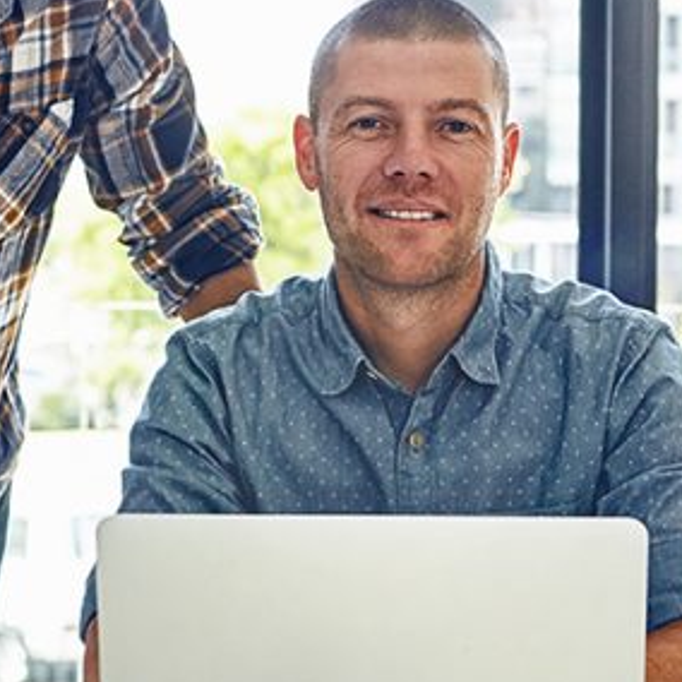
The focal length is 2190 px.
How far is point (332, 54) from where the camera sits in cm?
213

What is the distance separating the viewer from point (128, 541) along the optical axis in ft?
4.23

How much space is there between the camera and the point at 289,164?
10.6 feet

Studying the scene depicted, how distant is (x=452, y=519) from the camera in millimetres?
1279

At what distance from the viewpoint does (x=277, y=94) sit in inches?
124

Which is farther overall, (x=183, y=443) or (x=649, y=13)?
(x=649, y=13)

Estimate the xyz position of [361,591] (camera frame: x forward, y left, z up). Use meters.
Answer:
(1.28, -0.01, -0.14)

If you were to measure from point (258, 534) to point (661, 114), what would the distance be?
5.55 feet

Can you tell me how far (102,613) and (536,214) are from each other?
1727 millimetres

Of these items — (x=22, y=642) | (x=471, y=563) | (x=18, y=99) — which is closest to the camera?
(x=471, y=563)

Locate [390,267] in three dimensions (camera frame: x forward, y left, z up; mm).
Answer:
(2058, -46, 69)

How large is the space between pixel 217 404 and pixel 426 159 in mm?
301

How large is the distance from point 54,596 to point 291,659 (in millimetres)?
2296

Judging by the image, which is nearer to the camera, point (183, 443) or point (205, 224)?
point (183, 443)

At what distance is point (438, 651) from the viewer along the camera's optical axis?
129 centimetres

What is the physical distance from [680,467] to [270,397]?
385 millimetres

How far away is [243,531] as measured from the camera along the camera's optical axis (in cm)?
128

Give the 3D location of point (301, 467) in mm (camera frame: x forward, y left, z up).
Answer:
(2042, 36, -116)

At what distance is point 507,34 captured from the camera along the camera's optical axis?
2.93m

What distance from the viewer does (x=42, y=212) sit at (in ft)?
8.25

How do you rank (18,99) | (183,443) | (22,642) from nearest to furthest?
(183,443)
(18,99)
(22,642)

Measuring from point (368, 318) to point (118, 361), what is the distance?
1330 mm

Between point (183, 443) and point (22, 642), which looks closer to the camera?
point (183, 443)
